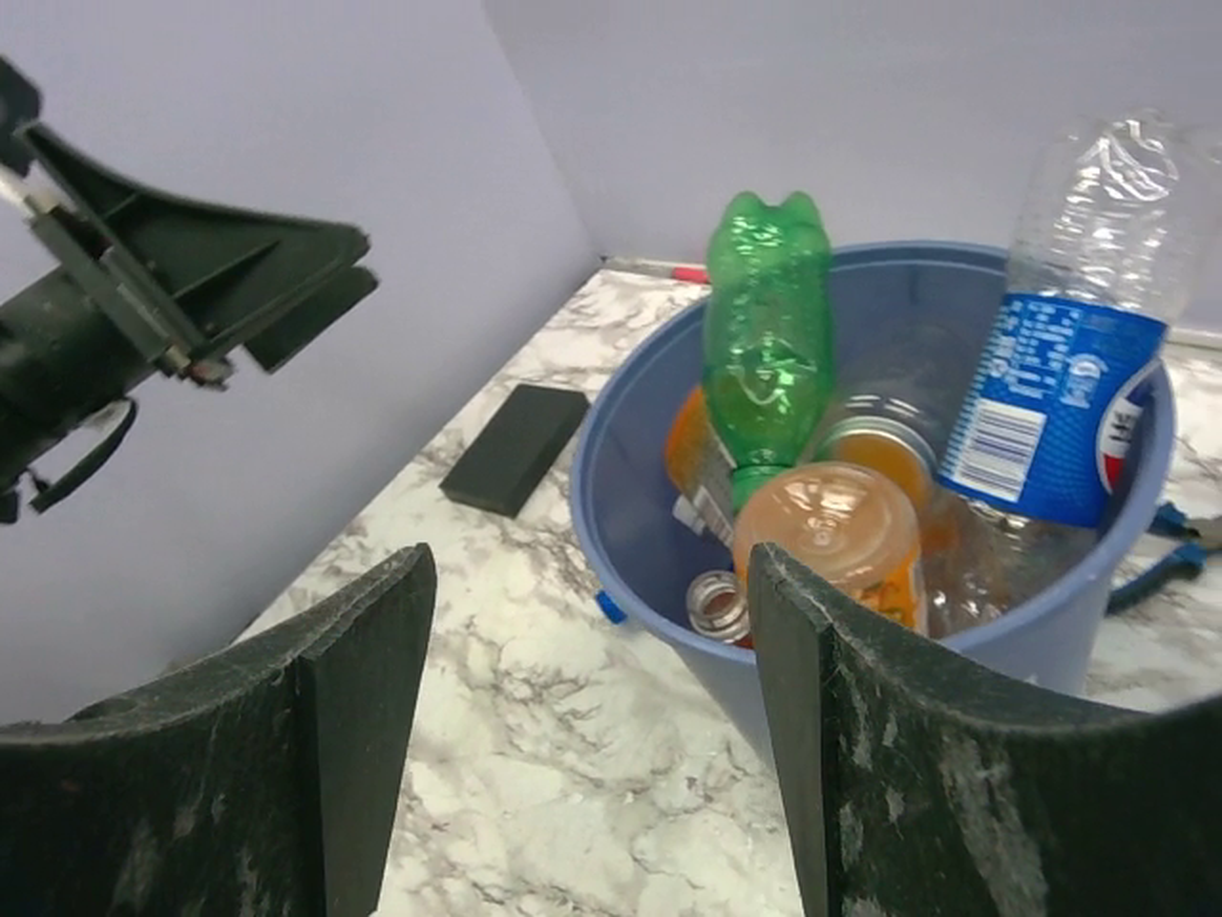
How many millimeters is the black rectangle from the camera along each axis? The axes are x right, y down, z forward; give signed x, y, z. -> (-118, 3, 782)
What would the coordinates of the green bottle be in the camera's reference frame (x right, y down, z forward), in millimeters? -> (66, -37, 323)
